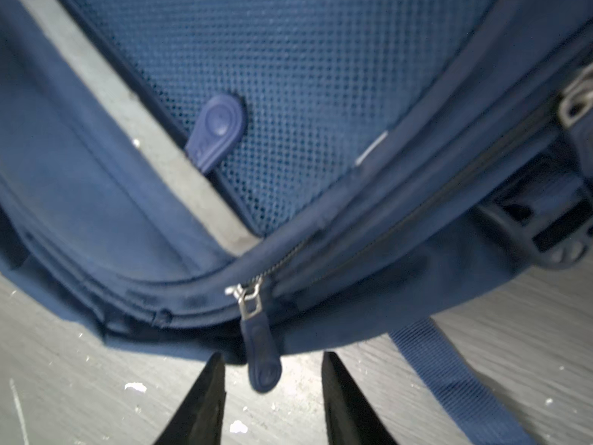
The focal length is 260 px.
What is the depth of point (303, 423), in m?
0.155
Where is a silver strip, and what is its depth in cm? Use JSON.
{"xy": [188, 184], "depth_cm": 7.3}
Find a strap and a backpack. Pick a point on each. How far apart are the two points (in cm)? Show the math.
Strap: pixel (490, 426), depth ≈ 13.2 cm
Backpack: pixel (249, 174), depth ≈ 7.2 cm
Offset across the image ≈ 16.2 cm
Depth offset = 13.2 - 7.2 = 6.0 cm
Straight-line distance = √(offset across the image² + depth offset²) = √(16.2² + 6.0²) = 17.3 cm
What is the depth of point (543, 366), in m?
0.129
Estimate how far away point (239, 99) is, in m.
0.070
